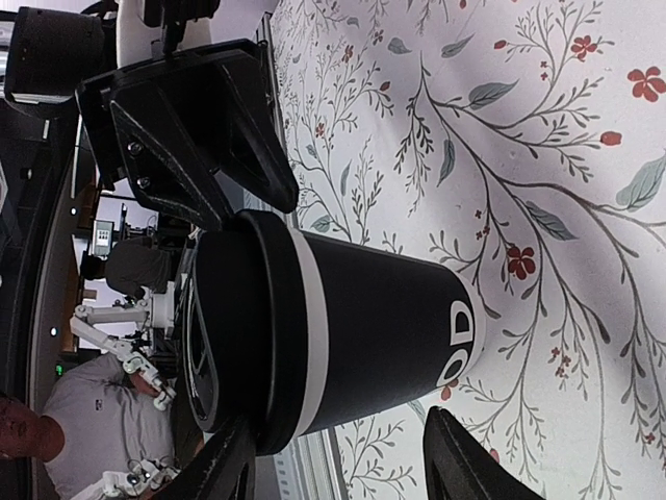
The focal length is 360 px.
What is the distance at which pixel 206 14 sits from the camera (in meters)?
0.12

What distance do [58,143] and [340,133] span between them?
249.99 inches

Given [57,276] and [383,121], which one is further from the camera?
[57,276]

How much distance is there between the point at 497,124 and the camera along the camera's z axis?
157mm

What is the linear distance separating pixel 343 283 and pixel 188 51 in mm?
145

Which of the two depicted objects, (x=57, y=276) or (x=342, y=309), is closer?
(x=342, y=309)

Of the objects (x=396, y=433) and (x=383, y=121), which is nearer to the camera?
(x=396, y=433)

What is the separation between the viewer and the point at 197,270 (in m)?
0.09

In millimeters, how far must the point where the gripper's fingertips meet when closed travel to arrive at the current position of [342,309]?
35

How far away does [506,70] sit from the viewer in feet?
0.50

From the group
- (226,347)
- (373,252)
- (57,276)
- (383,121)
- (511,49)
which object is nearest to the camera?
(226,347)

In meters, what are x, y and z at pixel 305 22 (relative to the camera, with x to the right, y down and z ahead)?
(-0.038, -0.290, 0.394)

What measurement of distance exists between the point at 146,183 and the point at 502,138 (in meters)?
0.18

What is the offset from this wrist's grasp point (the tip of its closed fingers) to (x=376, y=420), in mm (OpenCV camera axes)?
(26, 60, 118)

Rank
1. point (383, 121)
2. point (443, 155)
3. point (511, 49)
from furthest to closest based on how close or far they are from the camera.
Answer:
point (383, 121)
point (443, 155)
point (511, 49)

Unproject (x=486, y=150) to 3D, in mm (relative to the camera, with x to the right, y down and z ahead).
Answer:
(76, -49, 162)

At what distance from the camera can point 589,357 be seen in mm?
108

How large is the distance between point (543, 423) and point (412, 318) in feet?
0.26

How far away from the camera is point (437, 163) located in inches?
7.53

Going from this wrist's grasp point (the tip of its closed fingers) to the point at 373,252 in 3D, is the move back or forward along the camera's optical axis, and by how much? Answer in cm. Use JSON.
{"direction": "forward", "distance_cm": 3.4}

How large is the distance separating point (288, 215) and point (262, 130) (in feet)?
0.72

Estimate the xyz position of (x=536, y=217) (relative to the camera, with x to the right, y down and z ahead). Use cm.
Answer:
(8.8, -1.3, 13.7)

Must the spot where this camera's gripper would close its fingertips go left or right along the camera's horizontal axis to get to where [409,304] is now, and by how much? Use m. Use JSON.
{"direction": "right", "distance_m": 0.025}

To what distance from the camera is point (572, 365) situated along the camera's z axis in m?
0.11

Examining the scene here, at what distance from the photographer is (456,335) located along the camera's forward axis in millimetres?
134

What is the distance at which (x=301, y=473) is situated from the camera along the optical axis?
285 mm

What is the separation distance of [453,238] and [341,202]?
0.12 meters
